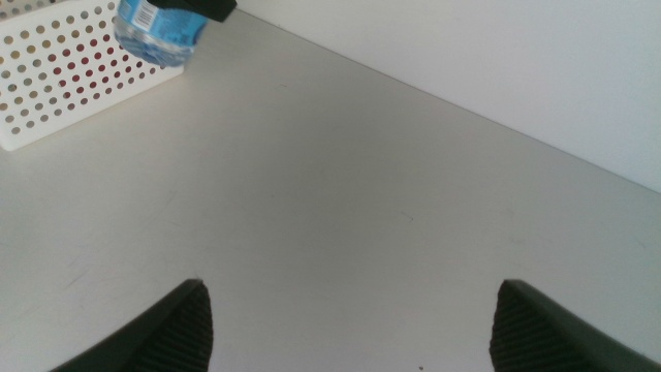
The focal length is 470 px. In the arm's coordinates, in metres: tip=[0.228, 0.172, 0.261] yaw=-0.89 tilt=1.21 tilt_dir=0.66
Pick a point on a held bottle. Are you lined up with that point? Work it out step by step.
Held bottle: at (160, 30)
Where the gripper would land if lowered vertically: below the picture
Offset right in the picture ≈ -0.136 m
Offset up in the picture ≈ 0.277 m
Picture right, in the arm's axes = (cos(yaw), sin(yaw)) = (cos(-0.89), sin(-0.89)) = (0.629, -0.777)
Picture up, in the arm's axes = (-sin(yaw), cos(yaw)) = (0.777, 0.629)
Move = offset right × picture right + offset up × picture up = -0.136 × (0.629, -0.777) + 0.277 × (0.777, 0.629) = (0.130, 0.280) m
New position = tip + move = (0.228, 0.172) + (0.130, 0.280) = (0.358, 0.452) m
Length of the move = √(0.130² + 0.280²) = 0.309 m
Lined up (within 0.02 m)? 0.309 ≥ 0.02, so no
